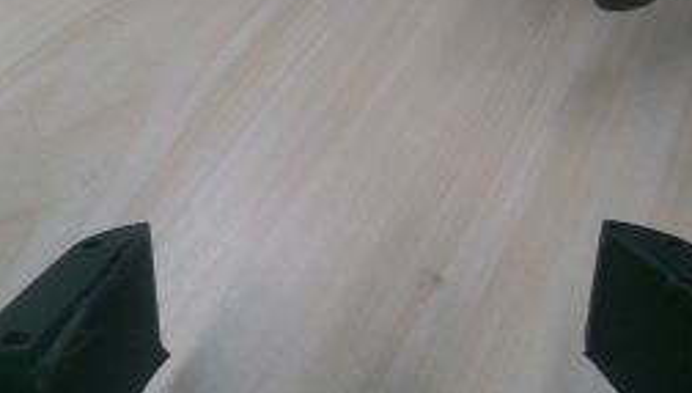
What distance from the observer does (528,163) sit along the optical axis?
0.548 feet

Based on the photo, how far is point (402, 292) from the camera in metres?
0.14

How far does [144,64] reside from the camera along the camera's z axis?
0.16 m

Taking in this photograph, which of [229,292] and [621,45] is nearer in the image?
[229,292]

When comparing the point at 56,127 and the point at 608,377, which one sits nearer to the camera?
the point at 608,377

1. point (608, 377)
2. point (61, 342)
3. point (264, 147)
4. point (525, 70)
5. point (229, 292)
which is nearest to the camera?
point (61, 342)

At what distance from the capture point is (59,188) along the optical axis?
139mm

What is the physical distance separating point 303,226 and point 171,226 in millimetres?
31

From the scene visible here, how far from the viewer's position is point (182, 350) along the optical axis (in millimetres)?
125

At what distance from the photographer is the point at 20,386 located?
0.199 ft

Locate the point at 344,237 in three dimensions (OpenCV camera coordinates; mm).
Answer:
(-1, 10, 145)

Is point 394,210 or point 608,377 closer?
point 608,377

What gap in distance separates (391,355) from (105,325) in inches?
2.88

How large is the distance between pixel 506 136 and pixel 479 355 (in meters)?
0.07

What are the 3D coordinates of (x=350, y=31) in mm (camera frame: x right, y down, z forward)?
(1, -49, 181)

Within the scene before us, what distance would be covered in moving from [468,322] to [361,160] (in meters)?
0.05

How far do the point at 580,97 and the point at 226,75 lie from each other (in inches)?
4.12

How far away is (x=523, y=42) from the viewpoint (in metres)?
0.19

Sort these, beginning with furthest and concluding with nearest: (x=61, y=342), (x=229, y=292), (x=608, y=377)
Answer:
(x=229, y=292) > (x=608, y=377) > (x=61, y=342)

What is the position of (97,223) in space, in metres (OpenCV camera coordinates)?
(-0.058, 0.006, 0.136)

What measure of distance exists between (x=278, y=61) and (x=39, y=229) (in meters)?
0.08

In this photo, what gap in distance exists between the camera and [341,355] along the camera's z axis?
13.1cm

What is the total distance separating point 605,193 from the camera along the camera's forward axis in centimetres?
16.6
